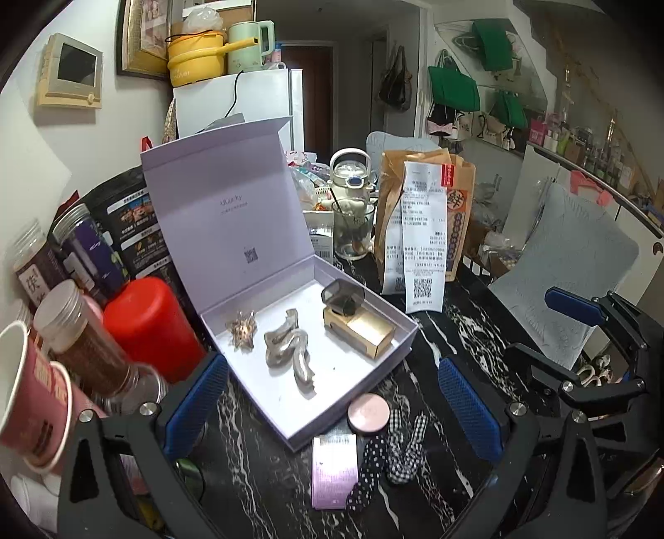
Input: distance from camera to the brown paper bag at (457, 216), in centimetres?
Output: About 37.9 centimetres.
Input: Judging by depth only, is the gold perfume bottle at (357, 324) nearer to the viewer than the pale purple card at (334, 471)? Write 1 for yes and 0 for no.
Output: 0
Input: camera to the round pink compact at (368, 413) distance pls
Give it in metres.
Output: The camera is 0.267 metres from the round pink compact at (368, 413).
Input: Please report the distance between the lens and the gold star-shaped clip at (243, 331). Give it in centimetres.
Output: Depth: 34.1 centimetres.
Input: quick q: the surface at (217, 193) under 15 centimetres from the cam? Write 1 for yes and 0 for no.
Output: 0
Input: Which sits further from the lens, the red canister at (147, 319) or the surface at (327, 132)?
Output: The surface at (327, 132) is deeper.
